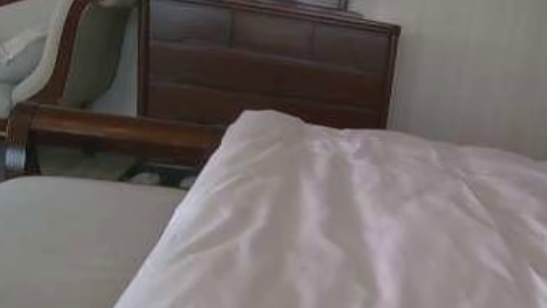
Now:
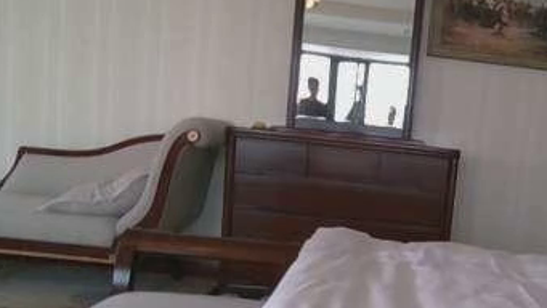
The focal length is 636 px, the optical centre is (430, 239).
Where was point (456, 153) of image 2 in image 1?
[396, 28]
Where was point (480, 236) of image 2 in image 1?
[417, 119]
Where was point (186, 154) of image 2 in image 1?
[90, 15]
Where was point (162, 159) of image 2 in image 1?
[62, 19]
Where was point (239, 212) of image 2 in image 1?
[156, 84]
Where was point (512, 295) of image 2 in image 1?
[457, 198]
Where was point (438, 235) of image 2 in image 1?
[375, 118]
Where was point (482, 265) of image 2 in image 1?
[423, 159]
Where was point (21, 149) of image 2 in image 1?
out of view
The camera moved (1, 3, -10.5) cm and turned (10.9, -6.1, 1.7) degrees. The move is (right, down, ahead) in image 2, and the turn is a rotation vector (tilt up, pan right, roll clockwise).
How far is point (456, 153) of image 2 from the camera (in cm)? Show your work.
In image 1: (396, 28)
Lens distortion: small
Corrected for the turn = (396, 28) rotated by (-10.9, 6.1, -1.7) degrees = (460, 156)
Disparity in x = 460 - 456 = 4 px, too small to triangulate
Estimated depth ≈ 321.0 cm
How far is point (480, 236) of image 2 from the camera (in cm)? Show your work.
In image 1: (417, 119)
Lens distortion: small
Corrected for the turn = (417, 119) rotated by (-10.9, 6.1, -1.7) degrees = (483, 241)
Disparity in y = 241 - 236 = 5 px, too small to triangulate
Estimated depth ≈ 378.6 cm
